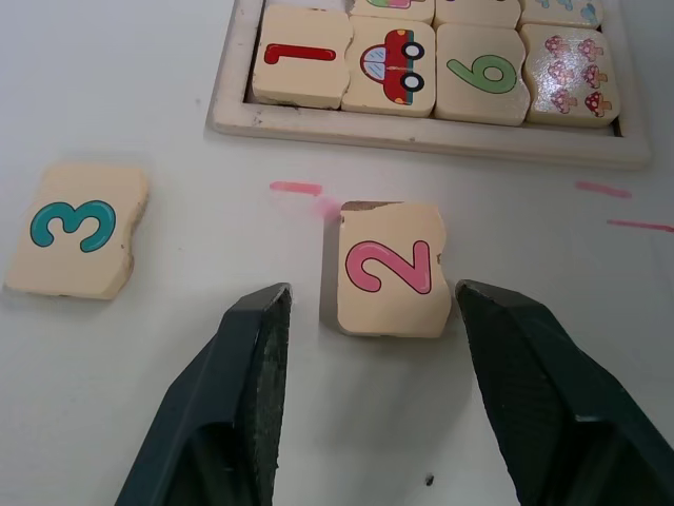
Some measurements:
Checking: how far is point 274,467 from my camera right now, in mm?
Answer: 73 millimetres
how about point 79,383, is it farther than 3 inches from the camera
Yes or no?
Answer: yes
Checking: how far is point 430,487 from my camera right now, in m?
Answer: 0.091 metres
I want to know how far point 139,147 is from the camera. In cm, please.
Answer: 11.5 centimetres
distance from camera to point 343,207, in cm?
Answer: 11.0 centimetres
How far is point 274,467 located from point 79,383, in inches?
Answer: 2.1 inches
